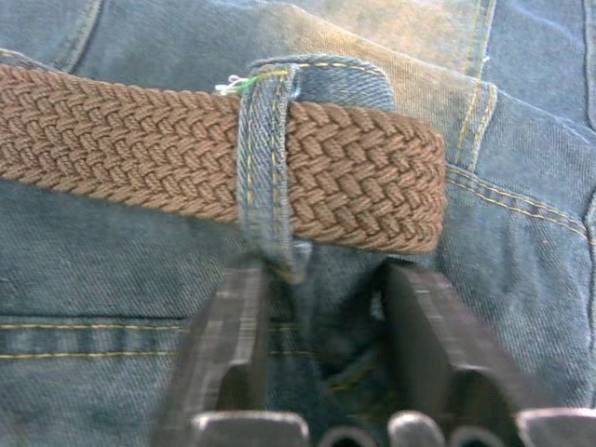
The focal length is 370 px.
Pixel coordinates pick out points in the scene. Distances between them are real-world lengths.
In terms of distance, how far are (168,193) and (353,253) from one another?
4.5cm

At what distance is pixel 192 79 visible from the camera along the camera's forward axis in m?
0.143

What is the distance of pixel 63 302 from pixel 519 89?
0.690 ft

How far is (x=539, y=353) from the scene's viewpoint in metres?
0.101

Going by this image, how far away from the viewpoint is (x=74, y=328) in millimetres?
96

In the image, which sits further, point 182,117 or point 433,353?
point 182,117

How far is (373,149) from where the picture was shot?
7.9cm

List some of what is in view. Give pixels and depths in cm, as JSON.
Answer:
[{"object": "braided belt", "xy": [168, 148], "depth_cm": 8.6}]

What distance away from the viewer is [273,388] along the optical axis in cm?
8.7

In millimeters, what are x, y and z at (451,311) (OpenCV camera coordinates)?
(28, 16, 67)

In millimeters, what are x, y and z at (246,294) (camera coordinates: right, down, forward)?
(-10, 14, 69)

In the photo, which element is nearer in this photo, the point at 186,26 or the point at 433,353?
the point at 433,353

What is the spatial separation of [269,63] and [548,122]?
148mm

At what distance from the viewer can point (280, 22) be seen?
16.9 centimetres

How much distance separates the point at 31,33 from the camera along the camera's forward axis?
0.467 feet

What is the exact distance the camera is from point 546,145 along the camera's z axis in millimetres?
158

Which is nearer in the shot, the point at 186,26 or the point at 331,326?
the point at 331,326
